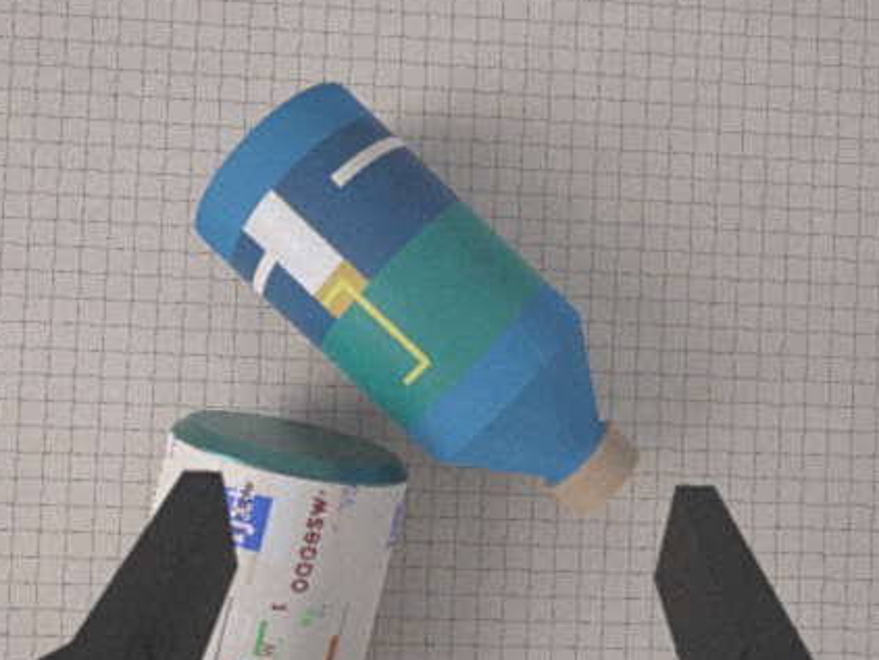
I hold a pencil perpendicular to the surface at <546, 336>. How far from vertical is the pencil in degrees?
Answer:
31
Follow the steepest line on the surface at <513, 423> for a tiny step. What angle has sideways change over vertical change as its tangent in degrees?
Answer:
52
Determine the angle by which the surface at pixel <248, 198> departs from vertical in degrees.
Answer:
66
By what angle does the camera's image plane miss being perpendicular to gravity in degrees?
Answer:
2
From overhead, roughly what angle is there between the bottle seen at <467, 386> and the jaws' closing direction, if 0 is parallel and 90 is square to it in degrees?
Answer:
42
